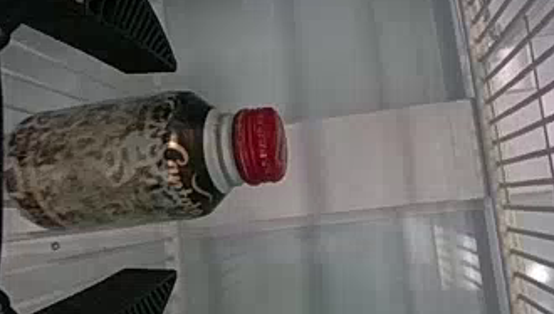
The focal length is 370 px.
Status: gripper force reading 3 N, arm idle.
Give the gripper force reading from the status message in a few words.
3 N
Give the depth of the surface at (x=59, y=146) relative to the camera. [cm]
The distance between the lens and the surface at (x=59, y=146) is 17.3 centimetres.
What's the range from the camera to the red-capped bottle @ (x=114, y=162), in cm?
The distance between the lens and the red-capped bottle @ (x=114, y=162) is 16.6 centimetres.
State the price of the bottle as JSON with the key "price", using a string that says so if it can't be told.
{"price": "can't tell from the photo"}
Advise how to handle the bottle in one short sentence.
Grip it firmly around the body without squeezing too hard, and keep the cap closed.
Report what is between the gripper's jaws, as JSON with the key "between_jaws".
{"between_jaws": "bottle"}
